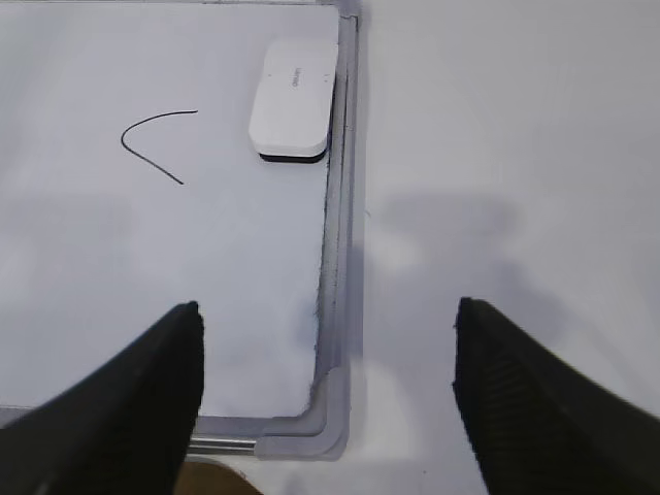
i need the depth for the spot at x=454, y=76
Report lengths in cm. 46.9 cm.
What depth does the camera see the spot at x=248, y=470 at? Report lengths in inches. 11.5 in.
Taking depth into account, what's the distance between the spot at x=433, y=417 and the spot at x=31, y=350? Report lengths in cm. 25.4 cm.
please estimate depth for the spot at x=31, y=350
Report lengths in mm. 321 mm.
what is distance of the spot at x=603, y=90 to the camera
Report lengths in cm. 45.7 cm.
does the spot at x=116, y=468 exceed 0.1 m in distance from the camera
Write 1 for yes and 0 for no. 0
